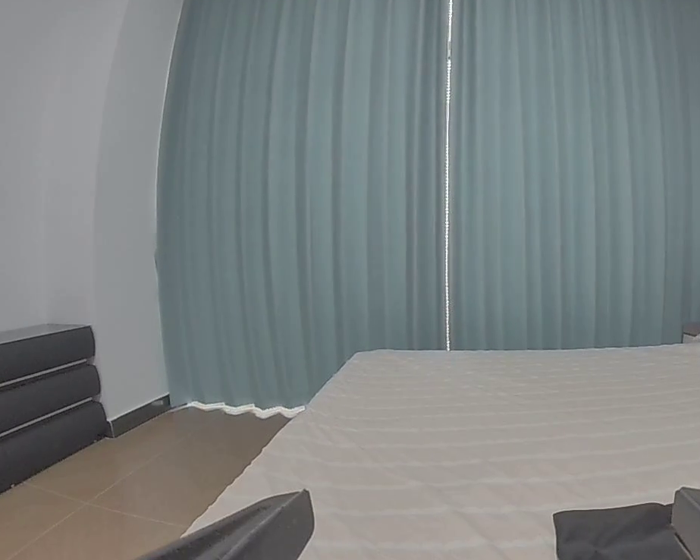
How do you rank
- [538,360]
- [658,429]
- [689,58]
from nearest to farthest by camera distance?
[658,429] → [538,360] → [689,58]

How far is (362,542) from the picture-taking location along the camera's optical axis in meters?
0.447

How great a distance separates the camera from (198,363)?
228.7 centimetres

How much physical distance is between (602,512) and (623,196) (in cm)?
182.2

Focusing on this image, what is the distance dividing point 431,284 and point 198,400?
1503mm

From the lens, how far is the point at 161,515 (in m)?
1.224

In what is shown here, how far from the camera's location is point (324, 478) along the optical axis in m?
0.623

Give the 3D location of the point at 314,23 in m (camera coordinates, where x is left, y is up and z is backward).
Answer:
(0.279, 1.409, -2.070)

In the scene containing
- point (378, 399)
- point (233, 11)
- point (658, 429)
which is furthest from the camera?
point (233, 11)

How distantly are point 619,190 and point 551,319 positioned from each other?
77.6 cm

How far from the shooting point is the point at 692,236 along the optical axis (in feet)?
5.156

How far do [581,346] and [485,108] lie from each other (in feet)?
4.387

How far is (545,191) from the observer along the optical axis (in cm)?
178.2

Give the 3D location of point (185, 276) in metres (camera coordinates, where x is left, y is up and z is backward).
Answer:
(0.934, 0.026, -2.287)

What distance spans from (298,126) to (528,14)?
1.376 metres

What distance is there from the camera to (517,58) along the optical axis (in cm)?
179.1

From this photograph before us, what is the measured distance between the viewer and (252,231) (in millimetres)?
2175

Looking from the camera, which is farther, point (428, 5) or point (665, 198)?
point (428, 5)

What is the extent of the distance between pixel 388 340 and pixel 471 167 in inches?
38.11

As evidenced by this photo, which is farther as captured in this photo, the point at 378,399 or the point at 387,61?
the point at 387,61

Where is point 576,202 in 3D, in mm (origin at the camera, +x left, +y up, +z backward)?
(-1109, 412, -1742)

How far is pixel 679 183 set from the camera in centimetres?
157.8

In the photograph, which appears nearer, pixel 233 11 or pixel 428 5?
pixel 428 5
